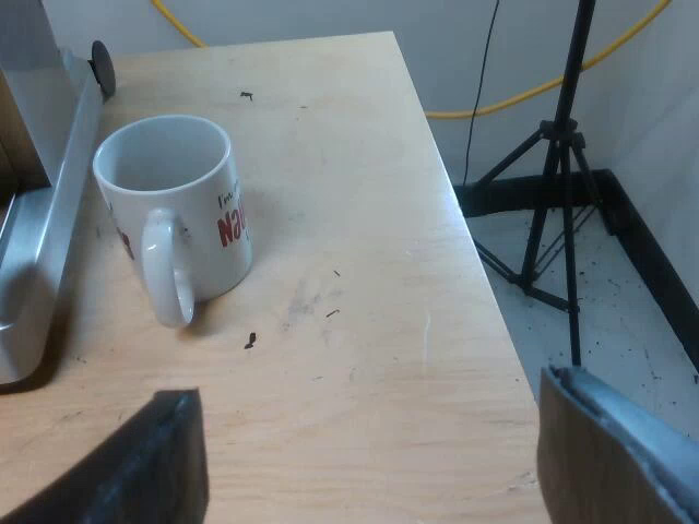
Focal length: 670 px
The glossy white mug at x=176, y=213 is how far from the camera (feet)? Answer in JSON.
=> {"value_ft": 1.3}
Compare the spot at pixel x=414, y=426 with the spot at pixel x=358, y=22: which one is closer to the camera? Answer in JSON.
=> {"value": "spot at pixel x=414, y=426"}
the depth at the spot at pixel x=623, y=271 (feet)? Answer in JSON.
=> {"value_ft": 4.8}
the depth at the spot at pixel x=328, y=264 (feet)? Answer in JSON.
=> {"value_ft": 1.5}
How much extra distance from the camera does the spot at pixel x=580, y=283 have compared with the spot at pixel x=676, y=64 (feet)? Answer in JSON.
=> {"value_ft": 0.6}
